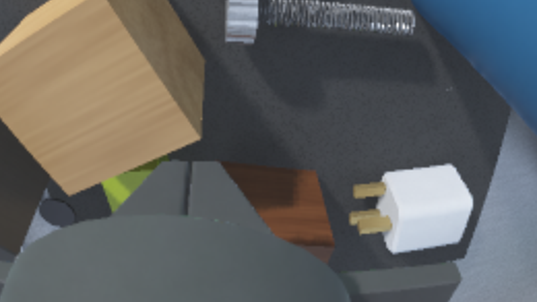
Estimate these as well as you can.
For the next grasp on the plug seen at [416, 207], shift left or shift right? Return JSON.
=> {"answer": "right"}
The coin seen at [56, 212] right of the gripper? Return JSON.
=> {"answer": false}
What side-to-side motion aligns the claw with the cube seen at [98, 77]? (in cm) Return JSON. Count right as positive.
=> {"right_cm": -3}
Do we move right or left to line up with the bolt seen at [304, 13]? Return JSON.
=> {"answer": "right"}
